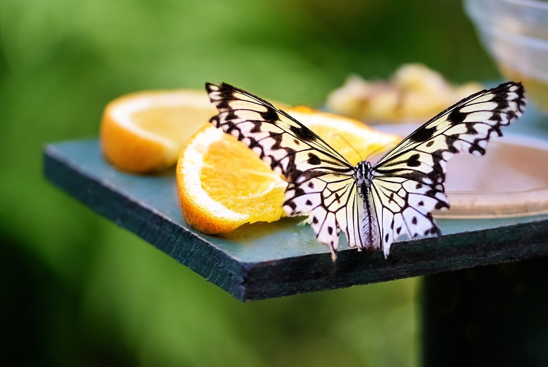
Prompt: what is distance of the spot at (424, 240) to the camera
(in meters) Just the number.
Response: 0.317

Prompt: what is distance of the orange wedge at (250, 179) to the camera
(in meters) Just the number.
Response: 0.344

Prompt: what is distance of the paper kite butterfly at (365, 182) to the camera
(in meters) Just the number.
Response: 0.313

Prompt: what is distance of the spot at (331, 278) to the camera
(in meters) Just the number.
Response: 0.308

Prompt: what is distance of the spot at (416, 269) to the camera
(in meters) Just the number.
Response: 0.320

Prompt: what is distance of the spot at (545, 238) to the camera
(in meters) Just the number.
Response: 0.337

